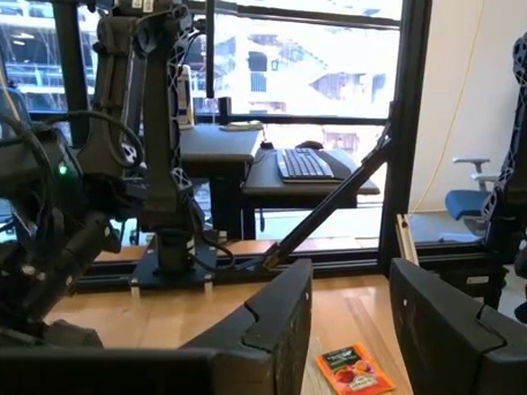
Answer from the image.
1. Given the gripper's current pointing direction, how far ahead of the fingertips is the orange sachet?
~9.4 in
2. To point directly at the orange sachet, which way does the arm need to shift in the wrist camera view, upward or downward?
down
